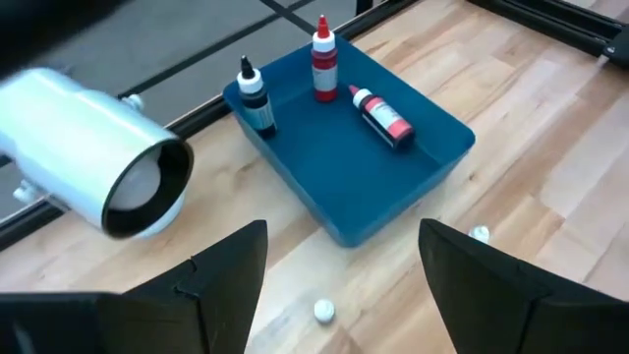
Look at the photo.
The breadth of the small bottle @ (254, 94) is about 3.1 cm.
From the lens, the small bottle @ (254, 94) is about 37.2 cm away.
